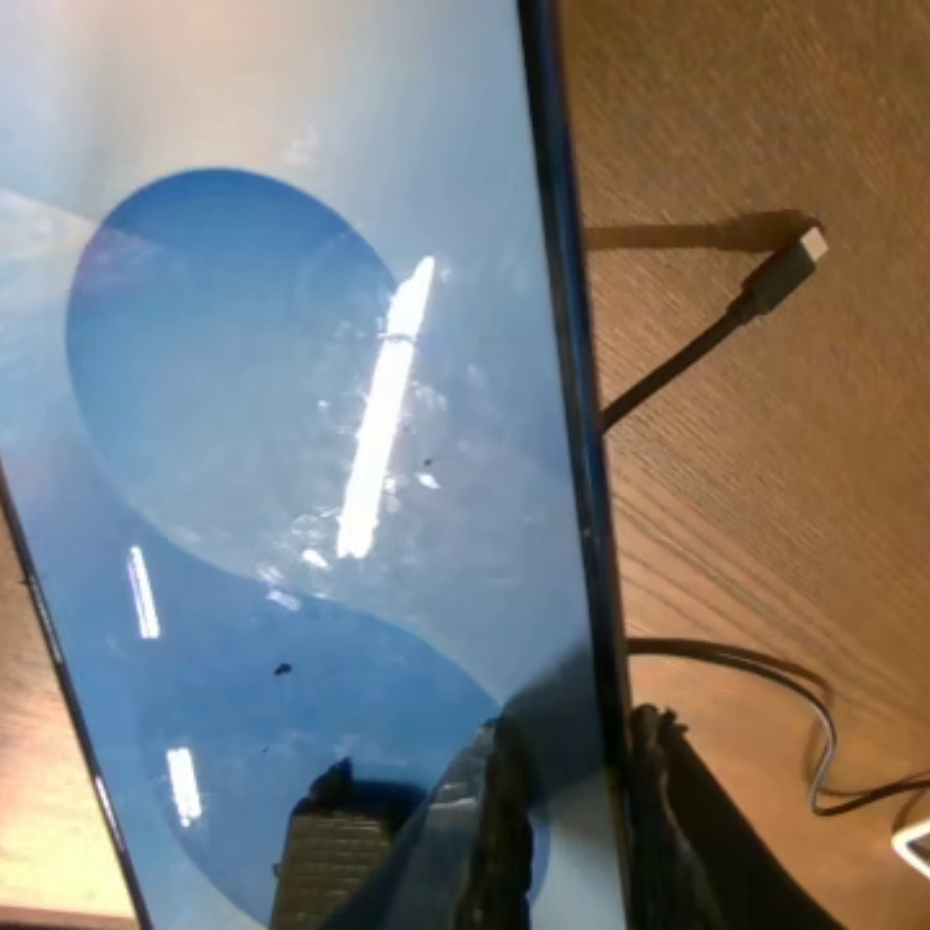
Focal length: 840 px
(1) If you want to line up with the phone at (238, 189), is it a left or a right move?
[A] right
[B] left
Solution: [B]
